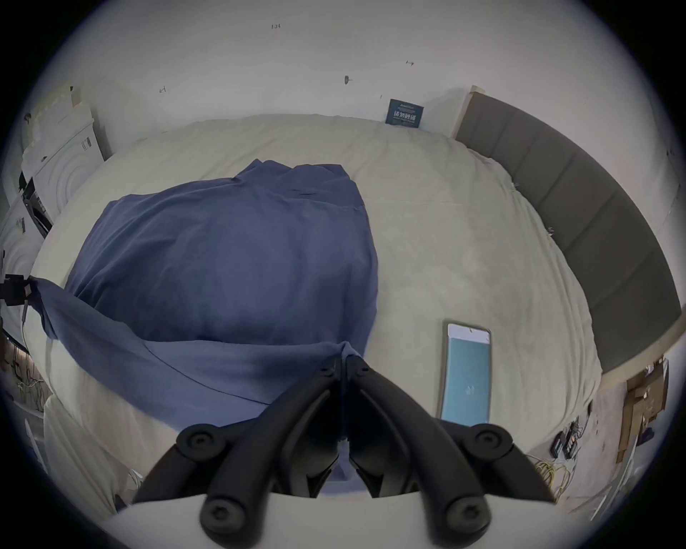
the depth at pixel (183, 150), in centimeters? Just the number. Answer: 42
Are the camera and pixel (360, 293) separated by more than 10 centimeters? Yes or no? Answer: Yes
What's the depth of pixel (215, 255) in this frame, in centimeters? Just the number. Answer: 23
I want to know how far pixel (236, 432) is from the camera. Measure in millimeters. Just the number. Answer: 50
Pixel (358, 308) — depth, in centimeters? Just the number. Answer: 22
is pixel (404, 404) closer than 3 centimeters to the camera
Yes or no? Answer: No
